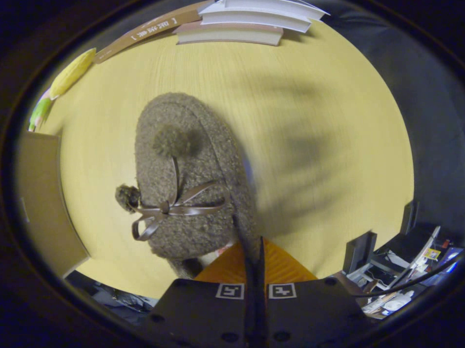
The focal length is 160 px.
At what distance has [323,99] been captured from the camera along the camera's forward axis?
0.17 metres

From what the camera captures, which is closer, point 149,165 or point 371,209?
point 149,165

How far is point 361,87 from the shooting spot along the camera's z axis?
6.51 inches

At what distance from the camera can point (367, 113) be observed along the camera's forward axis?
16.6 centimetres

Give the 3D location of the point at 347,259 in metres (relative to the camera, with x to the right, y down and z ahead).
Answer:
(0.168, 0.151, 0.161)

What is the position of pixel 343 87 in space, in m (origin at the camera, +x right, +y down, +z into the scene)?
(0.162, -0.158, 0.166)

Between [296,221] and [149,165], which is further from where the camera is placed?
[296,221]

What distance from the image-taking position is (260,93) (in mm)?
165

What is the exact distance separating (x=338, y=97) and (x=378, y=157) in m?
0.12

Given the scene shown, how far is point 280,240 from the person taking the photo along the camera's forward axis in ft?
0.54

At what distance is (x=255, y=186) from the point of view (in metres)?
0.17

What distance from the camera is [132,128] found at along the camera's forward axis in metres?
0.16

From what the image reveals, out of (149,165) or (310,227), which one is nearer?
(149,165)

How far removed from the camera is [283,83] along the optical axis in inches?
6.50

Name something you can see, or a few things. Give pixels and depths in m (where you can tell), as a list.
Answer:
- yellow table (312, 96): 0.165 m
- fuzzy brown shoe (184, 194): 0.092 m
- tan flat-sided box (40, 203)
- yellow toy corn cob (71, 72)

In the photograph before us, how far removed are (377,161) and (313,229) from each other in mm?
154

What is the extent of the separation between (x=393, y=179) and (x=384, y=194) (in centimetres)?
4.0

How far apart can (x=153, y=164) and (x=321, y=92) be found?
0.22 m
